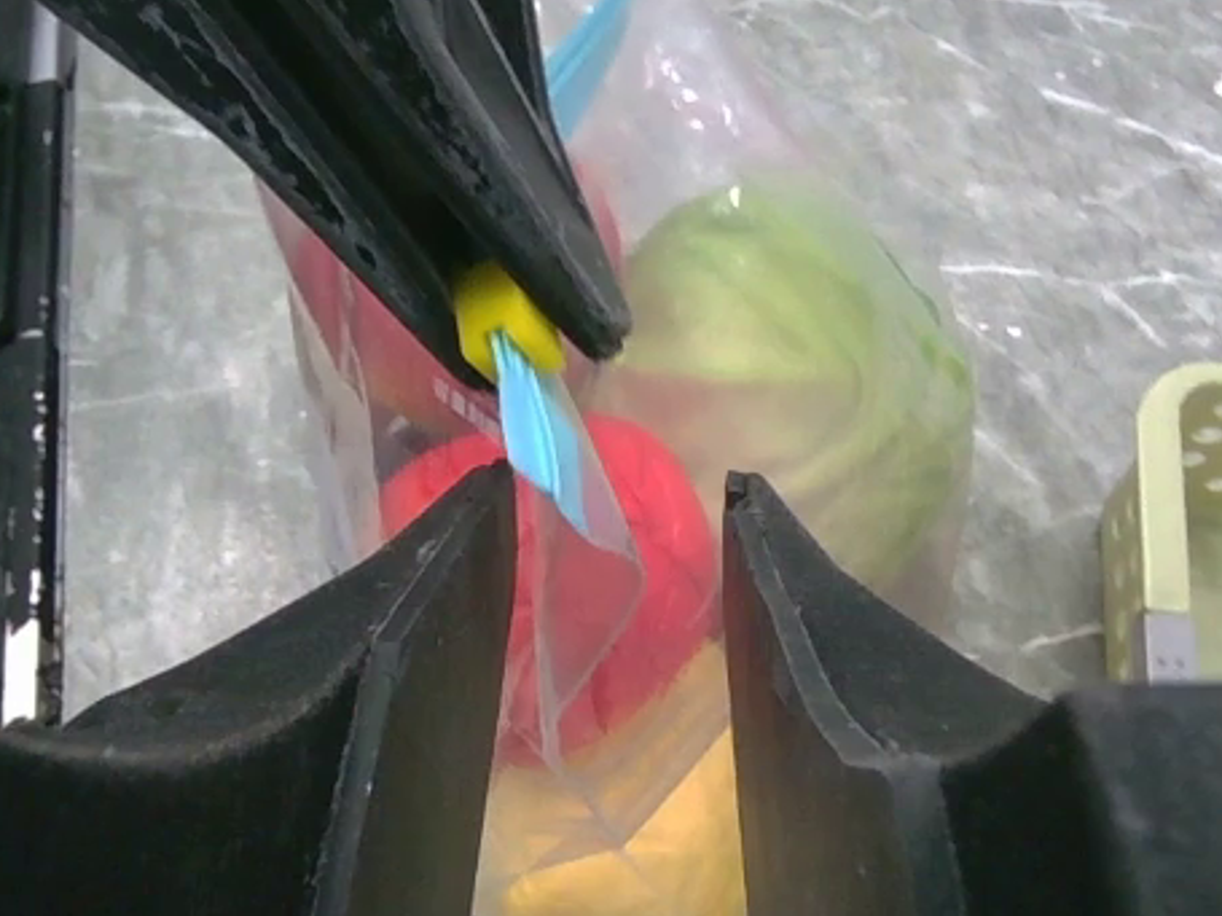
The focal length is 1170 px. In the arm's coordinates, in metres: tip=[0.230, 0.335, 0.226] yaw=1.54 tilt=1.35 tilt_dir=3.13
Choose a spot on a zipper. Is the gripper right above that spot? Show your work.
Zipper: at (538, 415)
Spot straight below the gripper: (674, 754)
Offset right in the picture ~ -0.007 m
Offset up in the picture ~ 0.001 m
Picture right, in the arm's axes = (cos(yaw), sin(yaw)) = (cos(1.54), sin(1.54)) = (0.031, 1.000)
Picture up, in the arm's axes = (-sin(yaw), cos(yaw)) = (-1.000, 0.031)
Move = offset right * picture right + offset up * picture up = -0.007 * (0.031, 1.000) + 0.001 * (-1.000, 0.031) = (-0.001, -0.007) m
New position = tip + move = (0.230, 0.335) + (-0.001, -0.007) = (0.229, 0.328) m
Length of the move = sqrt((-0.001)**2 + (-0.007)**2) = 0.007 m
Lined up (within 0.02 m)? 0.007 < 0.02, so yes
